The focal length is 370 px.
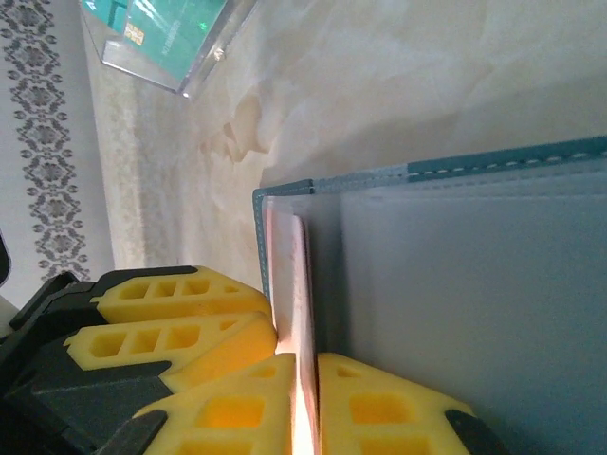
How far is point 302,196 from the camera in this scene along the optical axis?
5.32 inches

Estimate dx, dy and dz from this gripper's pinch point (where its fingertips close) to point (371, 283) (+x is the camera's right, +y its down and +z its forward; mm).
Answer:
(18, -21, 9)

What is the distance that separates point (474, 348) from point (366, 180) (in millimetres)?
52

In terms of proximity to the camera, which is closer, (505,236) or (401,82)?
(505,236)

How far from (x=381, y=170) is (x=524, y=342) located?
0.179 ft

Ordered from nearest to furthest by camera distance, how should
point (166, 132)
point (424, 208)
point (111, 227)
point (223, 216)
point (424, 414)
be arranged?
point (424, 414)
point (424, 208)
point (223, 216)
point (166, 132)
point (111, 227)

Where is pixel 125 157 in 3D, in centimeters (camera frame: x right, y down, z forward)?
(-19.7, -8.2, 41.1)

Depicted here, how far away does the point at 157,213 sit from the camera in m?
0.322

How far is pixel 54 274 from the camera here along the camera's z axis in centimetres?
61.8

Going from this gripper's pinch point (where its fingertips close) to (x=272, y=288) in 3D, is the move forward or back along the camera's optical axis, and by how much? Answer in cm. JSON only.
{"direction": "forward", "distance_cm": 5.7}

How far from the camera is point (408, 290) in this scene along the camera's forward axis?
0.297 ft

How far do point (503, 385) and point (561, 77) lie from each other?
5.9 cm

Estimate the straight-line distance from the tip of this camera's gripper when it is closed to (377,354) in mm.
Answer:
21

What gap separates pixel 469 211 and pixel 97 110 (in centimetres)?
60.5

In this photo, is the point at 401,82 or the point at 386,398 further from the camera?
the point at 401,82

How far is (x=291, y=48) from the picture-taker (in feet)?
0.431

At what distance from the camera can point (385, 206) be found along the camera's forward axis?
3.79 inches

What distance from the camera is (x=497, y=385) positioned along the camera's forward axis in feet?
0.241

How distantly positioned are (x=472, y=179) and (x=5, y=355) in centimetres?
14.2

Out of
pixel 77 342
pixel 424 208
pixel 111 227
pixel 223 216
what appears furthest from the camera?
pixel 111 227

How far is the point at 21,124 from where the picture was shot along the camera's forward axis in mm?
579

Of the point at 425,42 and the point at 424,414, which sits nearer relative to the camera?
the point at 424,414

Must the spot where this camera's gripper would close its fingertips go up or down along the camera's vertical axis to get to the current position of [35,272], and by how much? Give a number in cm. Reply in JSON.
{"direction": "down", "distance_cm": 3.2}

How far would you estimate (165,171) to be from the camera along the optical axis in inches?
11.21

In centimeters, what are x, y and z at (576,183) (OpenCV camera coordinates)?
(4.5, -0.8, 6.1)

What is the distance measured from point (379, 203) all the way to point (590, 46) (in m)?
0.052

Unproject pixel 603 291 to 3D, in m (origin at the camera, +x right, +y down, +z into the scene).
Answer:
(0.047, 0.009, 0.058)
